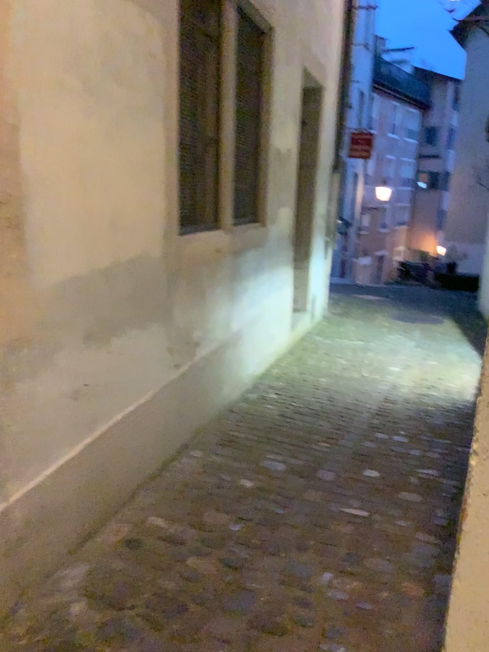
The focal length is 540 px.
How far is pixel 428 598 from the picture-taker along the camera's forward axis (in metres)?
1.72

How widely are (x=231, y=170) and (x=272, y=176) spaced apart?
0.95 meters

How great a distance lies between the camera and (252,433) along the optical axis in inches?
119

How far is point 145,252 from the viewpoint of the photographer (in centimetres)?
219

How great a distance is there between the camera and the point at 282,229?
183 inches

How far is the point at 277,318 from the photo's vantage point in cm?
474

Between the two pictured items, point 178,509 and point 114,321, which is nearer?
point 114,321

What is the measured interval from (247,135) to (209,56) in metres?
0.73

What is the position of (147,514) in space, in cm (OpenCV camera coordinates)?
(-37, 76, 211)

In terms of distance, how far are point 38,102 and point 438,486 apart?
7.28ft

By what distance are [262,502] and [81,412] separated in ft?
2.95

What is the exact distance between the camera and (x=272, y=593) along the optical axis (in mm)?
1712

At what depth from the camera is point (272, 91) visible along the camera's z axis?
13.0ft

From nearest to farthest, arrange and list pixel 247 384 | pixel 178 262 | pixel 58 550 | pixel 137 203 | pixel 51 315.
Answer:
pixel 51 315, pixel 58 550, pixel 137 203, pixel 178 262, pixel 247 384

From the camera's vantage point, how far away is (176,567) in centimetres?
180

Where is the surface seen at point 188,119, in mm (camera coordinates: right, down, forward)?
(-266, -964, 2611)

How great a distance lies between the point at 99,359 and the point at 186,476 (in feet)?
2.71

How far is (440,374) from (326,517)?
2.66 m

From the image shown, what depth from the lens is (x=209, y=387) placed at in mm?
3096

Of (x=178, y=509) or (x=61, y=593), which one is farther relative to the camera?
(x=178, y=509)

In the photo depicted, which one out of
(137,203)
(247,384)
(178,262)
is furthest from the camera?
(247,384)

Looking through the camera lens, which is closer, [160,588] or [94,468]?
[160,588]

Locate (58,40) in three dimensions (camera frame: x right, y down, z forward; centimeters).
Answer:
(-52, -78, 151)
